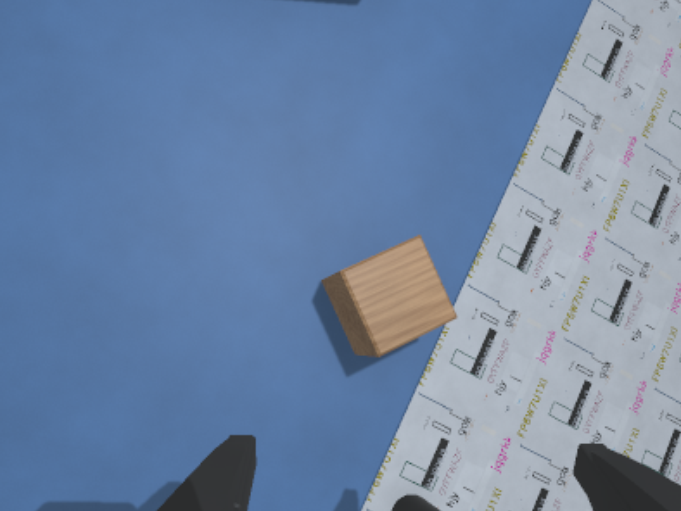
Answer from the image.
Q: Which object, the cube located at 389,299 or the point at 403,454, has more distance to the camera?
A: the point at 403,454
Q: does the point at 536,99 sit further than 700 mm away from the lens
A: no
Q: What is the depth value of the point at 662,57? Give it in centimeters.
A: 145.4 cm
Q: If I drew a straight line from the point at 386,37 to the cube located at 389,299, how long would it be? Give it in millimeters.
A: 163 mm
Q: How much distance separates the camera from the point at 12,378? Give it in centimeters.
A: 26.0 cm
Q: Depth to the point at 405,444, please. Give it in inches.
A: 45.3 in
